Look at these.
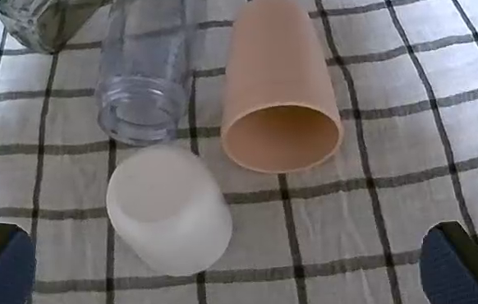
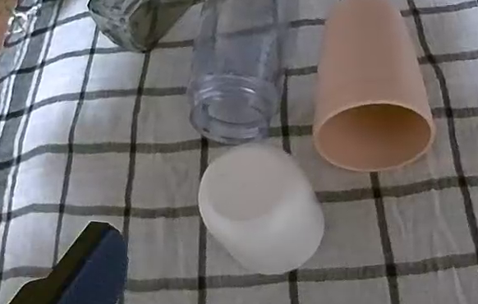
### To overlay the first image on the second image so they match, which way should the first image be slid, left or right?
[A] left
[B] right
B

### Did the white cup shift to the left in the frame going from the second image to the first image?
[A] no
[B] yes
B

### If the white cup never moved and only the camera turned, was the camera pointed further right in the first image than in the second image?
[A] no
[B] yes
B

